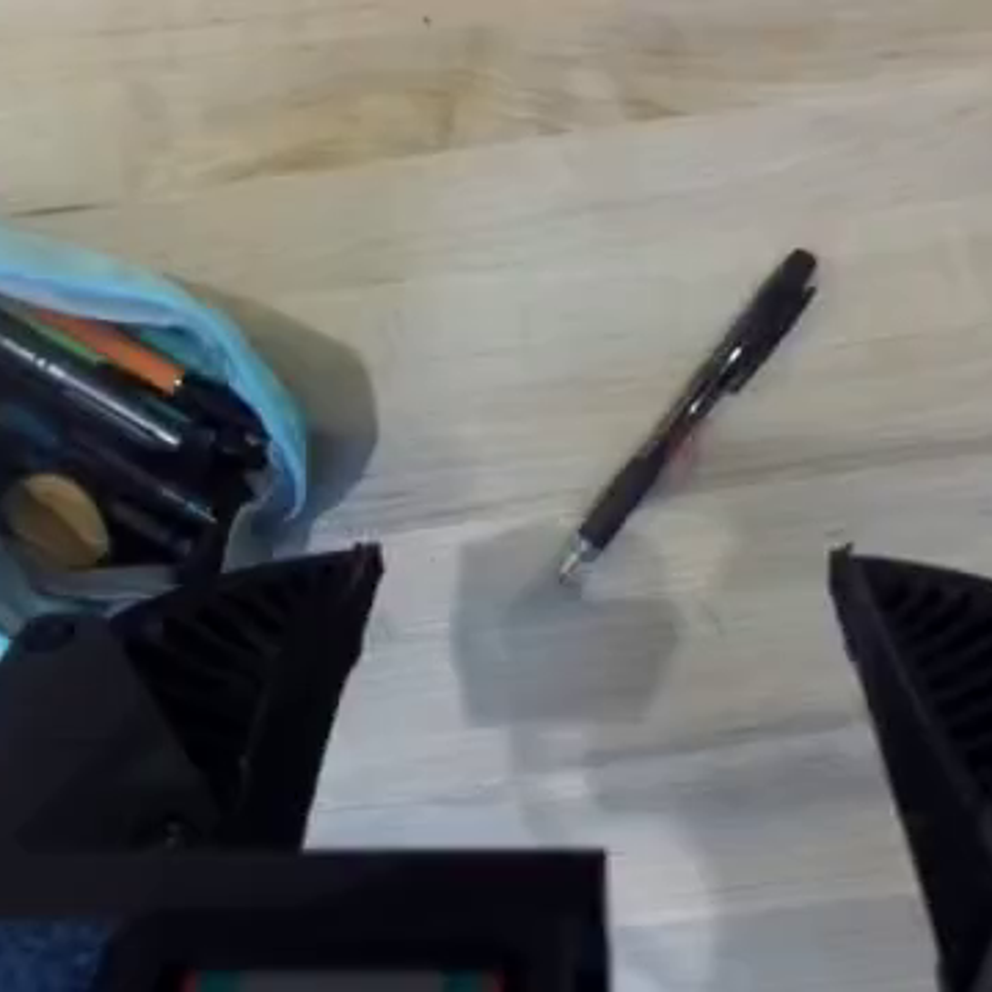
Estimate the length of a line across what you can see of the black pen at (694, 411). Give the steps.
Physical size ≈ 14.3 cm
Endpoints: (562, 581), (815, 257)
Size in the image = √((815 - 562)² + (581 - 257)²) = 411 px
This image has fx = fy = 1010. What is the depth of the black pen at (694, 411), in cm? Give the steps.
Depth = focal length · physical size / size in the image = 1010 · 14.3 / 411 = 35.1 cm
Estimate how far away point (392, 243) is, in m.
0.37
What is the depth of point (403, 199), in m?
0.37
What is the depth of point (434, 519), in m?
0.36
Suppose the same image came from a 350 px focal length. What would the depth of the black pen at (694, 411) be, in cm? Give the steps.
Depth = focal length · physical size / size in the image = 350 · 14.3 / 411 = 12.2 cm
